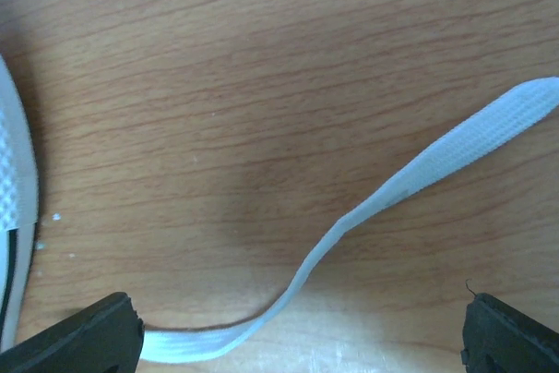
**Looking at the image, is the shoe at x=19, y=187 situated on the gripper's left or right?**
left

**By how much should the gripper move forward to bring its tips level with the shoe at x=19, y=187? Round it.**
approximately 2 in

